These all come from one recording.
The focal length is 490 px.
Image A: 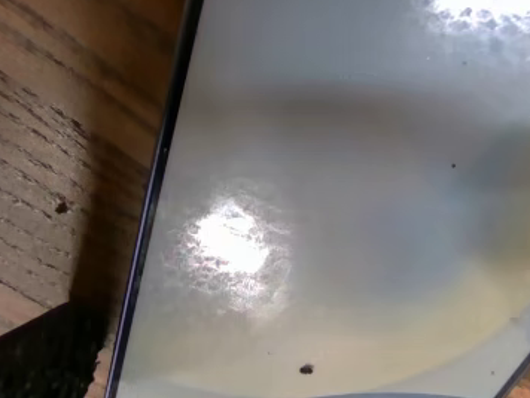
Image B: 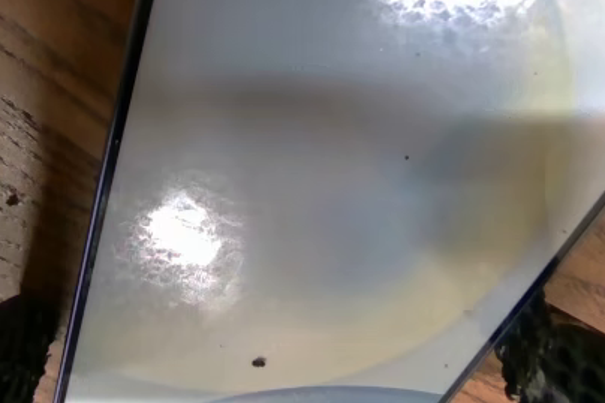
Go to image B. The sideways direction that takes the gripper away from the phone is left.
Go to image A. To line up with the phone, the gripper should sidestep right.
